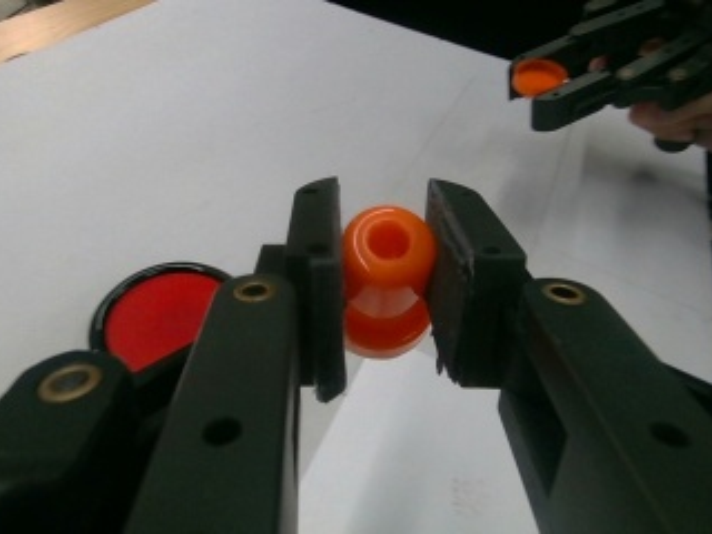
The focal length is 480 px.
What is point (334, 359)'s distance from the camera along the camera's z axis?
0.08 meters

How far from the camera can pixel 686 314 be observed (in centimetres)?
27.1

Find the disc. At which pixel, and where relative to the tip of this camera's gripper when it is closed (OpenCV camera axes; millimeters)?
[154,319], offset (-89, 27, 97)

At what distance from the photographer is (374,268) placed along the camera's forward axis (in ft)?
0.31

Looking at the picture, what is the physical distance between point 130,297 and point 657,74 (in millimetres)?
277

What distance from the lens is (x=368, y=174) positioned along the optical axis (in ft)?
1.03

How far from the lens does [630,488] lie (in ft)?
0.15

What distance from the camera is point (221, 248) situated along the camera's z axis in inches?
9.99

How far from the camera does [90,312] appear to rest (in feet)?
0.71

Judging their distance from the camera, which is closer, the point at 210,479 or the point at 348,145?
the point at 210,479

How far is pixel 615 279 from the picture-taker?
28.1cm

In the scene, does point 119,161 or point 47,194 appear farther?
point 119,161

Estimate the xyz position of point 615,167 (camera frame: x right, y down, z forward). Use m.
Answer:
(0.195, -0.075, 0.365)

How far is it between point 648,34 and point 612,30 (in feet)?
0.07

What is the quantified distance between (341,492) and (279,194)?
172mm

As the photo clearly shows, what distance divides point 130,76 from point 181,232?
172 millimetres

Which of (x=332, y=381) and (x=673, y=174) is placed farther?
(x=673, y=174)

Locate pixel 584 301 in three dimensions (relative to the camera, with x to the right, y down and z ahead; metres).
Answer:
(0.034, 0.005, 0.071)
